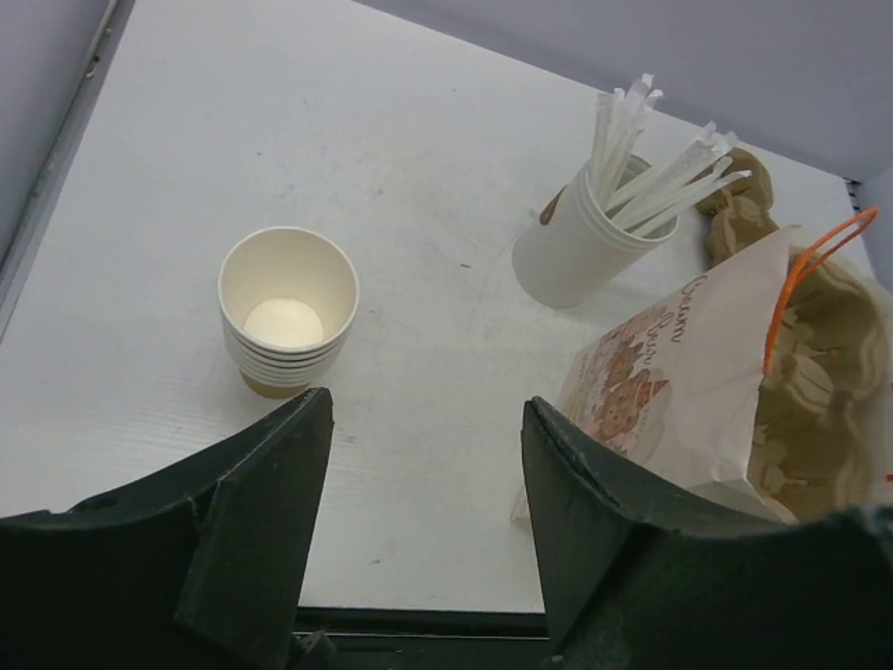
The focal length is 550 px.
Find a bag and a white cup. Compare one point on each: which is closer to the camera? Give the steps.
Bag: pixel (743, 390), depth ≈ 32.2 cm
White cup: pixel (568, 257), depth ≈ 55.3 cm
Compare the depths: 32.2 < 55.3
Answer: bag
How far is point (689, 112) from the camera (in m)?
0.874
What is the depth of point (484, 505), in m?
0.518
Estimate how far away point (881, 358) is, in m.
0.380
